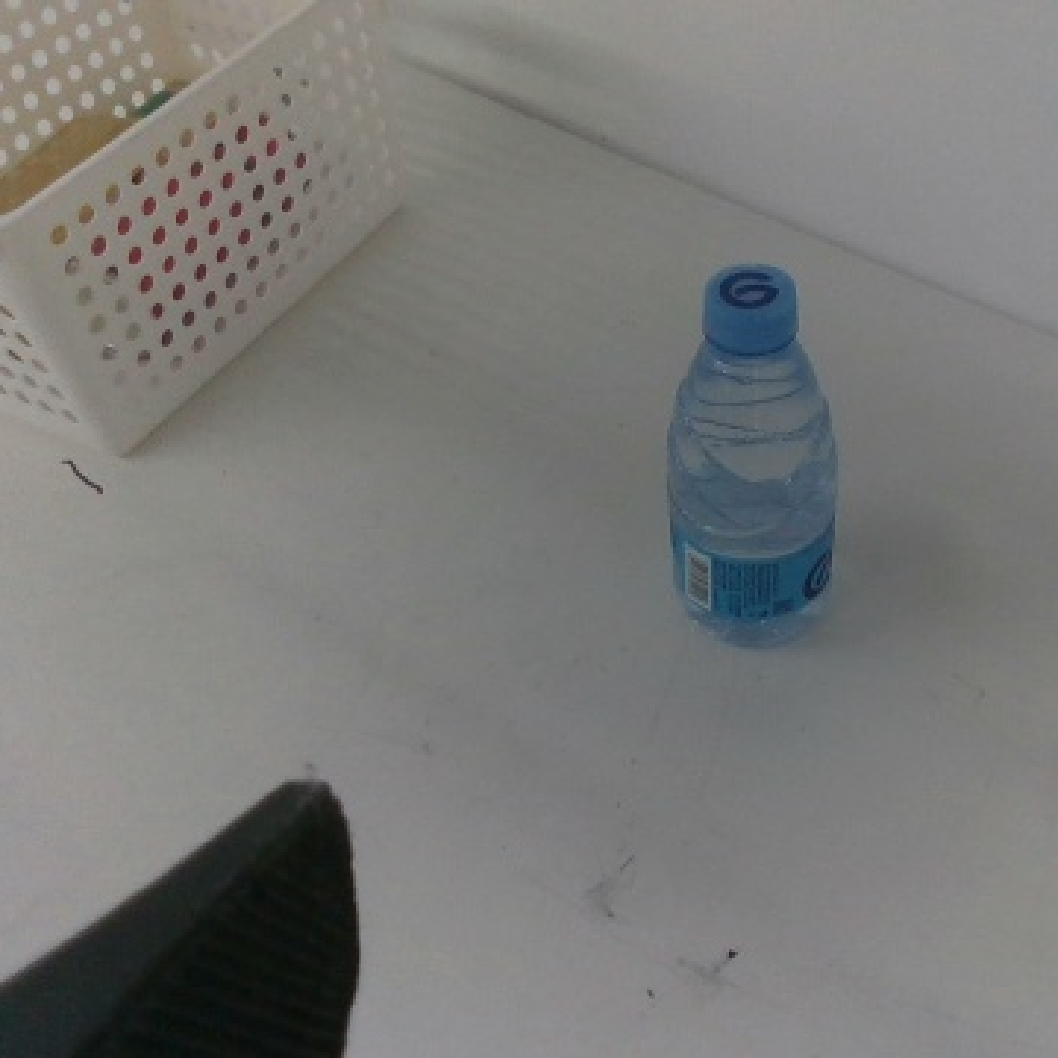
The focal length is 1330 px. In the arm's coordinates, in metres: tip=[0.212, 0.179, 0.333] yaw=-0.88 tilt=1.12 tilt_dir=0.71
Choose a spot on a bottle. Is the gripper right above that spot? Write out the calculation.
Bottle: pixel (750, 430)
Spot straight below the gripper: below the picture
Gap right in the picture ≈ 0.010 m
Gap up in the picture ≈ 0.280 m
Picture right, in the arm's axes = (cos(yaw), sin(yaw)) = (cos(-0.88), sin(-0.88)) = (0.637, -0.771)
Picture up, in the arm's axes = (-sin(yaw), cos(yaw)) = (0.771, 0.637)
Move = gap right · picture right + gap up · picture up = 0.010 · (0.637, -0.771) + 0.280 · (0.771, 0.637) = (0.222, 0.171) m
Target = tip + move = (0.212, 0.179) + (0.222, 0.171) = (0.434, 0.350) m
Distance to move = √(0.222² + 0.171²) = 0.280 m
Lined up (within 0.02 m)? 0.280 ≥ 0.02, so no
